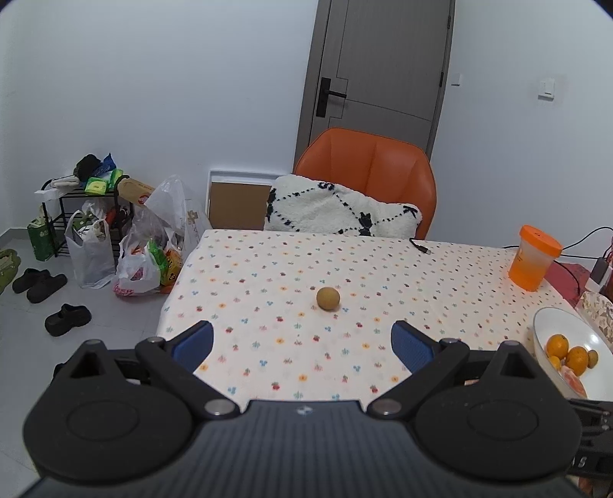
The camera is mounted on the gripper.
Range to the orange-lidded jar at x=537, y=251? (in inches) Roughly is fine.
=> 16
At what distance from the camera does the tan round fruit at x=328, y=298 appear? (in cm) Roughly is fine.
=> 32
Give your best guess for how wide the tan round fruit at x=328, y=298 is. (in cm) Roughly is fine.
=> 3
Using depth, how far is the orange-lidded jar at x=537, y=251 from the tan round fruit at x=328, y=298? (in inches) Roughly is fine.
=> 16
